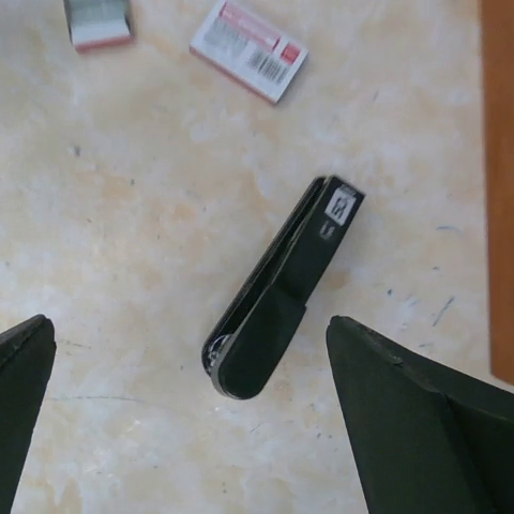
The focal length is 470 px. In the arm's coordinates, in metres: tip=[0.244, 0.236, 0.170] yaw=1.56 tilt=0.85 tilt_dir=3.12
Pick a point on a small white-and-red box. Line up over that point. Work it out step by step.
Small white-and-red box: pixel (240, 43)
Spot straight below the gripper: (193, 286)
Gap right in the image ≈ 0.029 m
Gap up in the image ≈ 0.158 m
Image right, in the arm's axes = (cos(yaw), sin(yaw)) = (cos(1.56), sin(1.56)) = (0.011, 1.000)
Image up, in the arm's axes = (-sin(yaw), cos(yaw)) = (-1.000, 0.011)
Move = gap right × image right + gap up × image up = 0.029 × (0.011, 1.000) + 0.158 × (-1.000, 0.011) = (-0.158, 0.031) m
New position = tip + move = (0.244, 0.236) + (-0.158, 0.031) = (0.086, 0.267) m
Length of the move = √((-0.158)² + 0.031²) = 0.161 m
Already lined up (within 0.02 m)? 0.161 ≥ 0.02, so no
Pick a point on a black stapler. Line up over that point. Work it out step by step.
Black stapler: pixel (250, 337)
Spot straight below the gripper: (193, 286)
Gap right in the image ≈ 0.031 m
Gap up in the image ≈ -0.023 m
Image right, in the arm's axes = (cos(yaw), sin(yaw)) = (cos(1.56), sin(1.56)) = (0.011, 1.000)
Image up, in the arm's axes = (-sin(yaw), cos(yaw)) = (-1.000, 0.011)
Move = gap right × image right + gap up × image up = 0.031 × (0.011, 1.000) + (-0.023) × (-1.000, 0.011) = (0.023, 0.031) m
New position = tip + move = (0.244, 0.236) + (0.023, 0.031) = (0.267, 0.267) m
Length of the move = √(0.023² + 0.031²) = 0.039 m
Already lined up (within 0.02 m)? 0.039 ≥ 0.02, so no
